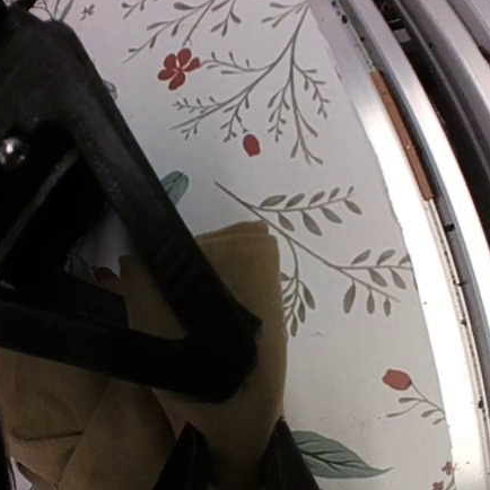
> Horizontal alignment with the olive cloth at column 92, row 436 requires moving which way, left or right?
Left.
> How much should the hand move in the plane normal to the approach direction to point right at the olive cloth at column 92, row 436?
Left: 4.9 cm, down: 2.1 cm.
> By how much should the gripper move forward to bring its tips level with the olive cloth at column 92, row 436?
1.2 cm.
